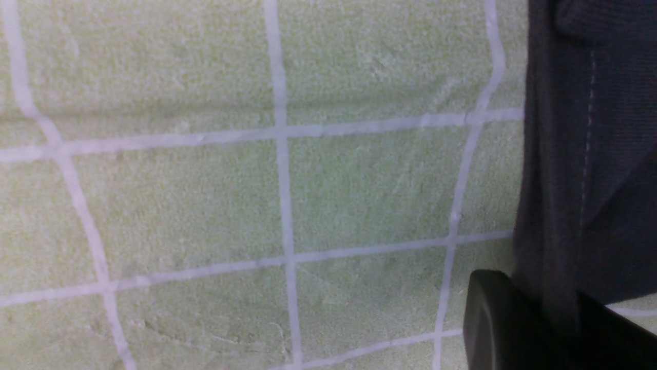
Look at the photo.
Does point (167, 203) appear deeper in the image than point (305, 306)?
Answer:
No
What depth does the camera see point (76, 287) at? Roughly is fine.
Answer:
Estimated at 5 inches.
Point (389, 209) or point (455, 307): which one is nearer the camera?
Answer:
I'd say point (389, 209).
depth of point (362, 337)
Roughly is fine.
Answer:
6 inches, roughly.
